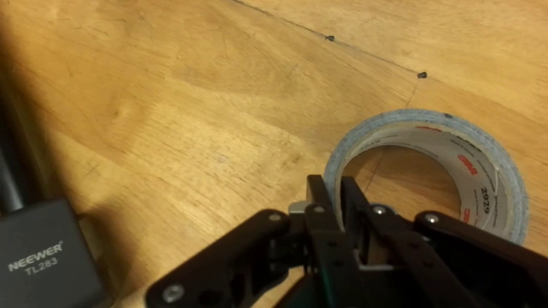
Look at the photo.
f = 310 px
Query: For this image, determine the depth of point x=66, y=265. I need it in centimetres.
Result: about 17.2 centimetres
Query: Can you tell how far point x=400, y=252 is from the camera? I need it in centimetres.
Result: about 9.5 centimetres
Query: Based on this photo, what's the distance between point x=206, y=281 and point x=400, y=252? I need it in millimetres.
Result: about 58 millimetres
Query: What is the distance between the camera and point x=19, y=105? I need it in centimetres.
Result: about 25.4 centimetres
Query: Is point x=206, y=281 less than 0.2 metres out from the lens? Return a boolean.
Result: true
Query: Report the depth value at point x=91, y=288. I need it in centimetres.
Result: about 17.1 centimetres
